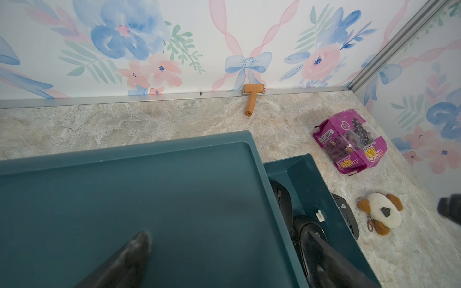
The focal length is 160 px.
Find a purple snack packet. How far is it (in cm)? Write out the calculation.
Position in the image: (349, 142)
Edge pixels: (330, 157), (366, 130)
Apparent size = sqrt((366 - 330)**2 + (157 - 130)**2) = 45 px
True size ~ 11.8 cm
Distance from the camera = focal length * true size / apparent size = 160 * 11.8 / 45 = 42.0 cm
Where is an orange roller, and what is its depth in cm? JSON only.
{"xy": [251, 99], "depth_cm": 46.7}
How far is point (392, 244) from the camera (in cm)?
36.3
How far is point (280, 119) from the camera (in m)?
0.482
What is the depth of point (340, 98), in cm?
59.9
